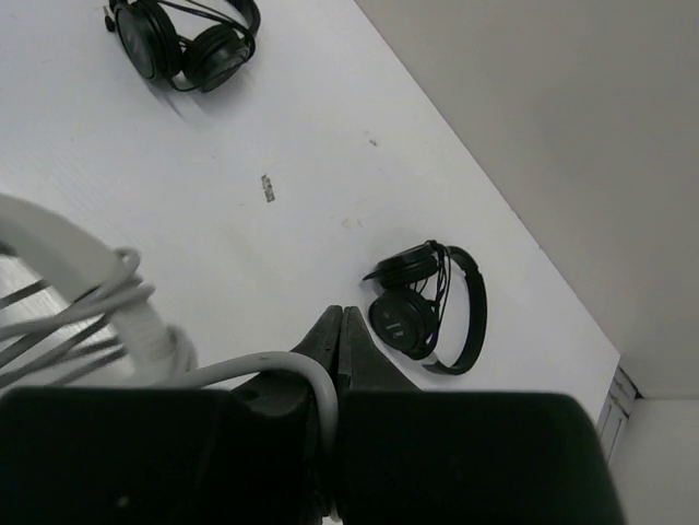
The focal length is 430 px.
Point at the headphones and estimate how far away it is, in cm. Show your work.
Location: (406, 322)
Edges: (418, 246), (437, 372)
Size in the image = √((437 - 418)² + (372 - 246)²) = 127 px
Physical size ≈ 13.9 cm
Depth = focal length · physical size / size in the image = 430 · 13.9 / 127 = 47.1 cm
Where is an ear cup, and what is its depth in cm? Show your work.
Location: (216, 51)
Edges: (190, 80), (236, 33)
Size in the image = √((236 - 190)² + (80 - 33)²) = 66 px
Physical size ≈ 6.4 cm
Depth = focal length · physical size / size in the image = 430 · 6.4 / 66 = 41.7 cm
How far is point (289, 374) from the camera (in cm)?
8.6
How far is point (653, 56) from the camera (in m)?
0.44
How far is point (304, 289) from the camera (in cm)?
45.2
